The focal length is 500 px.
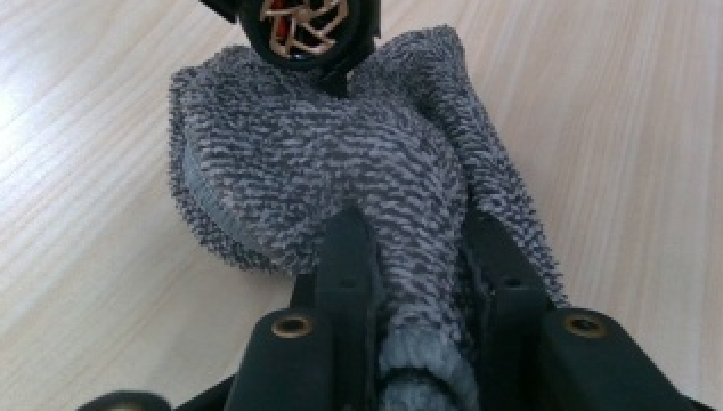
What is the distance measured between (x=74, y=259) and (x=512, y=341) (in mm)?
138

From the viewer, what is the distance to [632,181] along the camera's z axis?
7.41 inches

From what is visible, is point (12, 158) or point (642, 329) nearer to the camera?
point (642, 329)

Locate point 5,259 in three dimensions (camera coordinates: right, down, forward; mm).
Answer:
(-109, 17, 151)

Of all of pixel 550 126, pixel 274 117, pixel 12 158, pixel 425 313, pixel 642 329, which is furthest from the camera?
pixel 550 126

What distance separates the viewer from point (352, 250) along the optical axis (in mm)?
77

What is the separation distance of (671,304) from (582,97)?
97 mm

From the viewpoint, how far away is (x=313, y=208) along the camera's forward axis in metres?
0.091

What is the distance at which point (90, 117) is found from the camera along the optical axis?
188 mm

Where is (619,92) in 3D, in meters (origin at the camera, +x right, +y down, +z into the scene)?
(0.114, -0.050, 0.219)

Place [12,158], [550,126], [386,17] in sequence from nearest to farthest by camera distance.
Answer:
[12,158] < [550,126] < [386,17]

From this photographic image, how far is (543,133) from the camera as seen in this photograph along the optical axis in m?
0.200

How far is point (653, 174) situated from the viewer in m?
0.191

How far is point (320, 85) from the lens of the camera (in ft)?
0.321

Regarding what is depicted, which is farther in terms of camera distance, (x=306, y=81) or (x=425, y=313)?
(x=306, y=81)

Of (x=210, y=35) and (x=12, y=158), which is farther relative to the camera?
(x=210, y=35)

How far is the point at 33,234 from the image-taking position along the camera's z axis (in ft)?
0.515

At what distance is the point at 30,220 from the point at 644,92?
9.73 inches

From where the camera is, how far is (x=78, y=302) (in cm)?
14.5

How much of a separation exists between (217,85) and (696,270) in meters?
0.165

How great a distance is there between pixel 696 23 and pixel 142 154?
0.274m

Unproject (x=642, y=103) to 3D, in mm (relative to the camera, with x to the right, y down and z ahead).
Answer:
(122, -44, 215)

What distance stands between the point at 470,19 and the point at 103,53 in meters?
0.167
